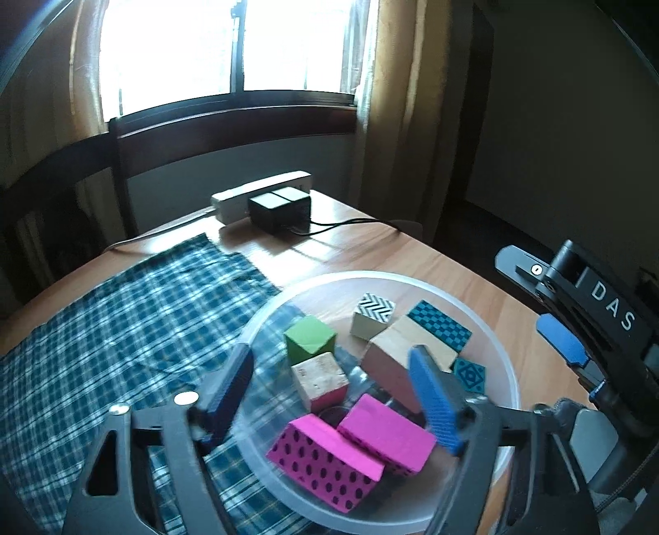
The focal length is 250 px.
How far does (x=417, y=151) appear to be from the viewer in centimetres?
100.9

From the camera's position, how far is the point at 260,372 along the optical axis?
192 mm

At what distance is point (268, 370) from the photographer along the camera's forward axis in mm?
194

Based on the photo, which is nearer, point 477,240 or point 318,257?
point 318,257

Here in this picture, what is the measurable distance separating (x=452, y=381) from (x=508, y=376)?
0.452 feet

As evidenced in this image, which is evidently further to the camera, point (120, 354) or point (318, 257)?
point (318, 257)

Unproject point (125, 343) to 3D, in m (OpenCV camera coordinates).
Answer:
(-0.204, 0.065, 0.187)

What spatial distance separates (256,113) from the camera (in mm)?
600

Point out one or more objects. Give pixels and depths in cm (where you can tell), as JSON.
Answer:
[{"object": "clear bowl", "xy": [505, 361]}, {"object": "cable", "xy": [346, 222]}, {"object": "plain wooden block", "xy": [396, 366], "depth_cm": 16.2}, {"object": "bench", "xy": [412, 254], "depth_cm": 34.4}, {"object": "plaid cloth", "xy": [115, 329], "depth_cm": 19.6}, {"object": "teal checkered block", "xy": [440, 325], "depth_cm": 20.4}]

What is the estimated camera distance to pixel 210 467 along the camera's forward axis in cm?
12.5

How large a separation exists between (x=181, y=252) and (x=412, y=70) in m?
0.996

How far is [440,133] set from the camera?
3.484 ft

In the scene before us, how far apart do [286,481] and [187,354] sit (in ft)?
0.452

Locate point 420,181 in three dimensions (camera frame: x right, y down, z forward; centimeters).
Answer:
(44.4, -48.2, 112.4)

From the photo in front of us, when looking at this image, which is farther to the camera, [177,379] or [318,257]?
[318,257]

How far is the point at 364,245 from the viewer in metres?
0.353

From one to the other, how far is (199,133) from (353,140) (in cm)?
60.0

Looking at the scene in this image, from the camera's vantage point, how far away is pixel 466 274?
319 mm
